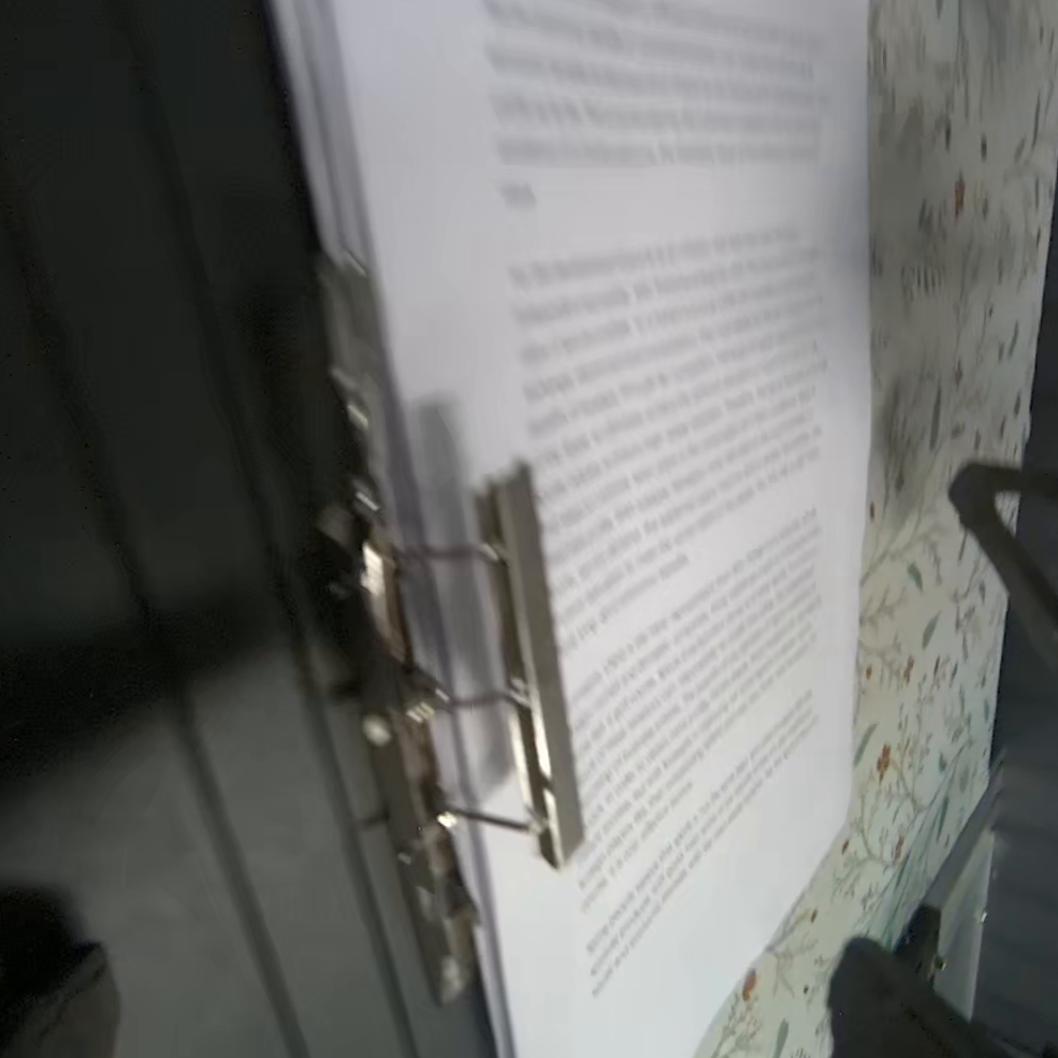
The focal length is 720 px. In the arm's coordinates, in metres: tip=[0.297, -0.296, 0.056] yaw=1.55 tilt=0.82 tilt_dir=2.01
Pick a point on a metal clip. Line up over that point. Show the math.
Metal clip: pixel (539, 670)
Going straight down, the gripper lands at: (309, 872)
Error right in the image ≈ 0.042 m
Error up in the image ≈ 0.027 m
Image right, in the arm's axes = (cos(yaw), sin(yaw)) = (cos(1.55), sin(1.55)) = (0.021, 1.000)
Image up, in the arm's axes = (-sin(yaw), cos(yaw)) = (-1.000, 0.021)
Move = error right × image right + error up × image up = 0.042 × (0.021, 1.000) + 0.027 × (-1.000, 0.021) = (-0.026, 0.043) m
New position = tip + move = (0.297, -0.296) + (-0.026, 0.043) = (0.271, -0.253) m
Distance to move = √((-0.026)² + 0.043²) = 0.050 m
Lined up to begin with (within 0.02 m)? 0.050 ≥ 0.02, so no
